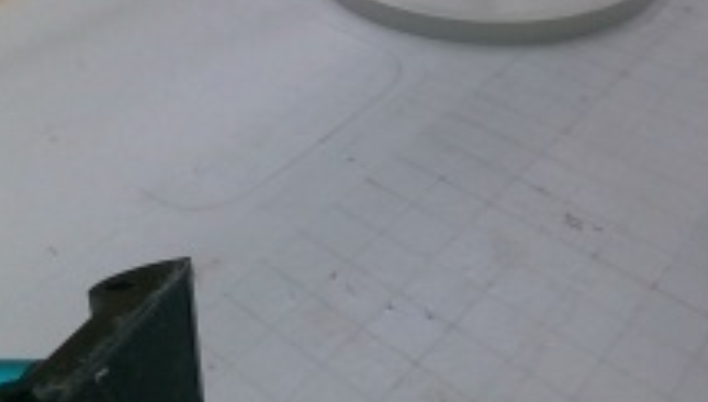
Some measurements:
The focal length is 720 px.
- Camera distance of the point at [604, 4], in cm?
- 37.1 cm.
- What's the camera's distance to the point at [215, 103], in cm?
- 34.2 cm.
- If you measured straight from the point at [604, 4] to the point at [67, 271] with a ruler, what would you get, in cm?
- 28.6 cm.
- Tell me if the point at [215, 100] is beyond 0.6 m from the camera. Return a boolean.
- False
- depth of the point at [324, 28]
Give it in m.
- 0.388 m.
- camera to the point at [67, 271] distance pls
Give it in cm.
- 26.8 cm.
